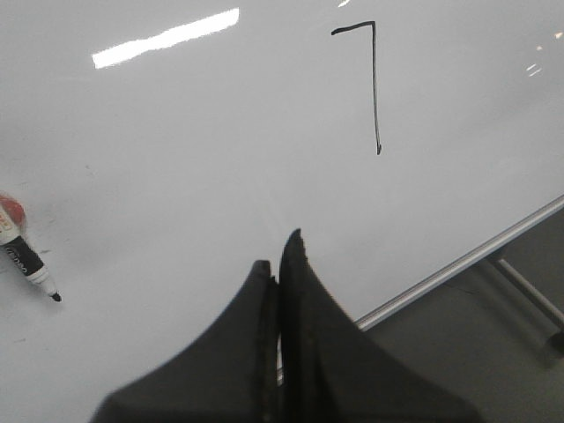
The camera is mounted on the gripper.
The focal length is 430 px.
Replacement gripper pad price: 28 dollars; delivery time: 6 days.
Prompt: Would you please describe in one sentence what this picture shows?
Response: A white tabletop seen at an angle, with a black-and-white marker and a reddish object at the left edge, a thin dark line near the top right, and dark gripper fingers at the bottom.

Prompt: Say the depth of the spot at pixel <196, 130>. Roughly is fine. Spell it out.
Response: thirty-six centimetres

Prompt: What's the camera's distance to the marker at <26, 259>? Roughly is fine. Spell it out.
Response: thirty centimetres

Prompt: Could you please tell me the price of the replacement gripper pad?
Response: 28 dollars

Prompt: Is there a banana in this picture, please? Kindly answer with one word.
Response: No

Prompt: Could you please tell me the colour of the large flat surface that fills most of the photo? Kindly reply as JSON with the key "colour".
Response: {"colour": "white"}

